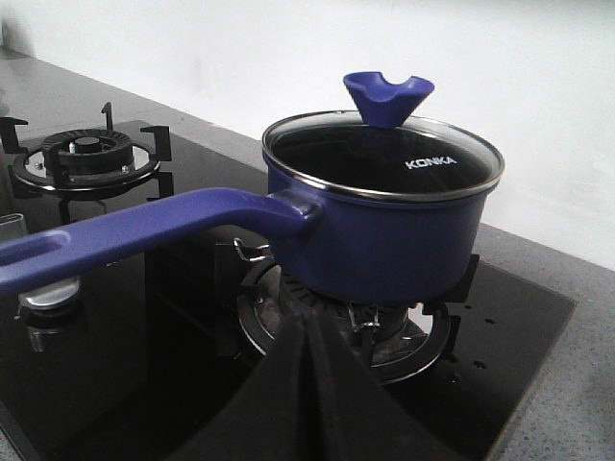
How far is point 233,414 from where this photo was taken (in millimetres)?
72

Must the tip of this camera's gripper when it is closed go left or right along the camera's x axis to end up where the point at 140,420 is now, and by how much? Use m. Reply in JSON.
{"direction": "left", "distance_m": 0.108}

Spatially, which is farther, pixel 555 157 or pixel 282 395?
pixel 555 157

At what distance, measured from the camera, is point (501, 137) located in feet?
1.812

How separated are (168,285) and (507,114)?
1.350 feet

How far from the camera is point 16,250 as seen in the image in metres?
0.194

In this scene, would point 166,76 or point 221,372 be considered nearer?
point 221,372

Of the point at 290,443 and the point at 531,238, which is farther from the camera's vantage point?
the point at 531,238

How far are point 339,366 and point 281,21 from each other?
0.677 meters

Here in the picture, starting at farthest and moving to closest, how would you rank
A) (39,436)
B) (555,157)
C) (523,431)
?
(555,157) → (523,431) → (39,436)

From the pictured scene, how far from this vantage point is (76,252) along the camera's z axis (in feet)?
0.642

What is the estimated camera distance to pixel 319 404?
82 mm

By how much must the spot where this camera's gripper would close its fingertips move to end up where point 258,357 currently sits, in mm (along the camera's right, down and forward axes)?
(-40, 71, 235)

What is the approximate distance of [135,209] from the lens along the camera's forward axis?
0.219 meters

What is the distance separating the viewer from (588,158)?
0.505 meters

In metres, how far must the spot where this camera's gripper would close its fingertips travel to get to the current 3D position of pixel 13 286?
0.134

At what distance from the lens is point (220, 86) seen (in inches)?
31.67

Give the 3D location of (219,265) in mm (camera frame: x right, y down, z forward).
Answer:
(-78, 38, 399)

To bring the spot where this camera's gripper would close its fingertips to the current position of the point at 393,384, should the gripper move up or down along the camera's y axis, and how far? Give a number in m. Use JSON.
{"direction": "down", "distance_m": 0.085}

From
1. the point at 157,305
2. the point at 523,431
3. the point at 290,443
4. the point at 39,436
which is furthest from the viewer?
the point at 157,305

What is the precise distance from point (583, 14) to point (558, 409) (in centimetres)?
37.4

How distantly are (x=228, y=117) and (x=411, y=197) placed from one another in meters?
0.607

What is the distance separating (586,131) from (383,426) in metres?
0.526

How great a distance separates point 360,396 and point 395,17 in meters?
0.584

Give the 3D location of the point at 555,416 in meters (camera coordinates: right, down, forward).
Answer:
(0.170, 0.136, 0.330)

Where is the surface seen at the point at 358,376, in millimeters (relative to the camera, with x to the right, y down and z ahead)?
(8, 28, 83)

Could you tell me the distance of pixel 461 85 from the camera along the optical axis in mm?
561
